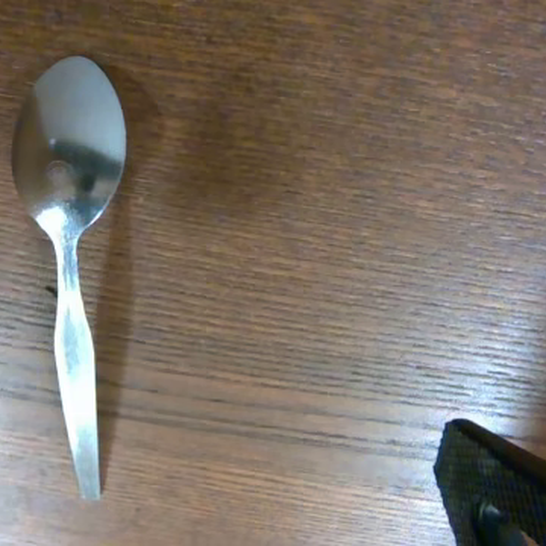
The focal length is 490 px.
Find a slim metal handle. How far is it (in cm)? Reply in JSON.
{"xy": [73, 334], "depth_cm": 13.9}
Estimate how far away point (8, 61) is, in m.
0.120
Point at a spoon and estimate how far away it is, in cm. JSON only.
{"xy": [70, 134], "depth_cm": 11.9}
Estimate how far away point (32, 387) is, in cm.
15.3
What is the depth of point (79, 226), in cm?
12.3
